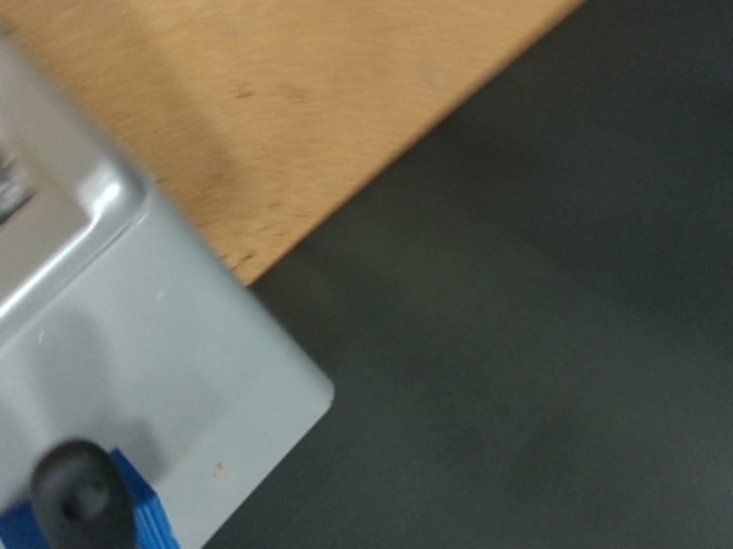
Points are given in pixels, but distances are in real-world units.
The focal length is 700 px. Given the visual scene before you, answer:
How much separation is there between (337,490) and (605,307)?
0.238 meters

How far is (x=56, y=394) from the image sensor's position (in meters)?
0.250

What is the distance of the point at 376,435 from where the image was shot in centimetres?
52.4

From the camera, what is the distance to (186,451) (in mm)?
313

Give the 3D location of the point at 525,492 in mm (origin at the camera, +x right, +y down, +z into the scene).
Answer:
(99, 149, 472)

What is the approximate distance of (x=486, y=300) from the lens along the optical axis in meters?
0.556

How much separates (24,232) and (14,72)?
0.054m

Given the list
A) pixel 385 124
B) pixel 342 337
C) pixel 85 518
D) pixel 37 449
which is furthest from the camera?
pixel 385 124

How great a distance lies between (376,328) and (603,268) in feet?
0.603

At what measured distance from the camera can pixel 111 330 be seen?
0.253m

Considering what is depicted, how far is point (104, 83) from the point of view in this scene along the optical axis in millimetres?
454

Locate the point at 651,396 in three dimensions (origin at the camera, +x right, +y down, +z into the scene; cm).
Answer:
(18.6, 8.5, 47.8)

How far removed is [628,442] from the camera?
0.469 metres

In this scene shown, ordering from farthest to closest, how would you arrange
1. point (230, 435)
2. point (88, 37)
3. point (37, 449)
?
point (88, 37), point (230, 435), point (37, 449)

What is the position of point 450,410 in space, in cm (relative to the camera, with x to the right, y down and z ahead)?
(5.4, 10.3, 51.8)

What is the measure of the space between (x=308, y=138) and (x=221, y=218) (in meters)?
0.099

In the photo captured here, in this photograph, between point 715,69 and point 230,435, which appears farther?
point 715,69

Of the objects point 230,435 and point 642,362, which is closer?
point 230,435

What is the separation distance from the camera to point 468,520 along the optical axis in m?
0.474

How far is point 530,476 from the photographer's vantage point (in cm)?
47.6

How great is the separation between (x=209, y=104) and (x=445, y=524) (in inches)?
13.38

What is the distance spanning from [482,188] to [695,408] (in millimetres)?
250

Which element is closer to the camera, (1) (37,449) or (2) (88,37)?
(1) (37,449)
